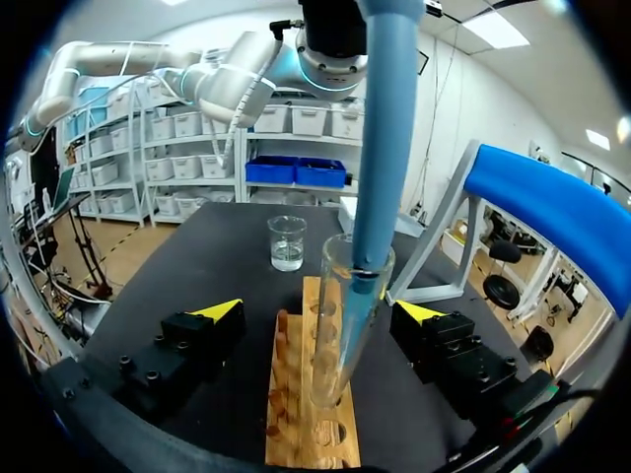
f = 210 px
Input: Say the depth of the surface at column 326, row 202. Report lengths in millimetres.
Output: 2038 mm.
Input: Quick one: depth of the surface at column 387, row 385 in millimetres?
Output: 182 mm.
Input: Guess how far the surface at column 456, row 243 is from the lens. Report lengths in millimetres.
Output: 1776 mm.
Input: From the camera, how far is the surface at column 152, row 155 in millimetres?
Output: 1810 mm.
Input: The surface at column 292, row 287 is how far from the camera in millimetres?
Output: 331 mm.
